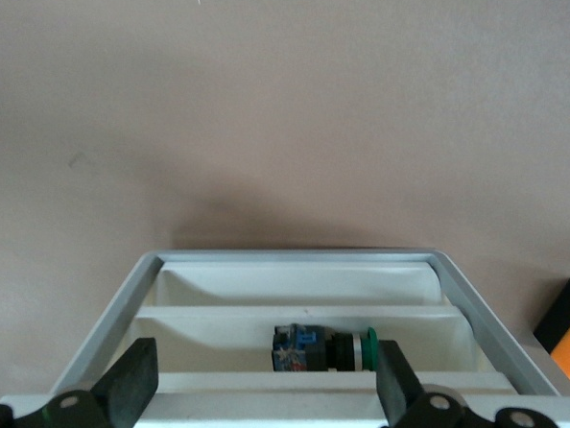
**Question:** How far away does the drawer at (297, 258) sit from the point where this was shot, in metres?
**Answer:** 0.346 m

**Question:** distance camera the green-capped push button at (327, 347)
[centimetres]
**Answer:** 27.0 cm

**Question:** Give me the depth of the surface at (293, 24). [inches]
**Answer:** 11.2 in

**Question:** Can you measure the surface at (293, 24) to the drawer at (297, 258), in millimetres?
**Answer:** 196 mm

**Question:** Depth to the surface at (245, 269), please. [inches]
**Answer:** 13.4 in

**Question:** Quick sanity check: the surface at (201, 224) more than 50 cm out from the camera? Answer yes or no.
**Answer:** no

